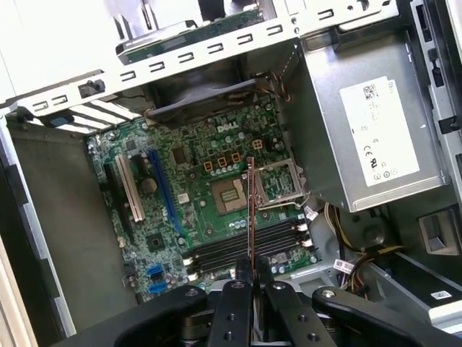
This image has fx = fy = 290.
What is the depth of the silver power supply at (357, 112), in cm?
22.5
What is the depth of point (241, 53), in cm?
20.3
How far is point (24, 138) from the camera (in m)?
0.264
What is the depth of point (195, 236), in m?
0.369
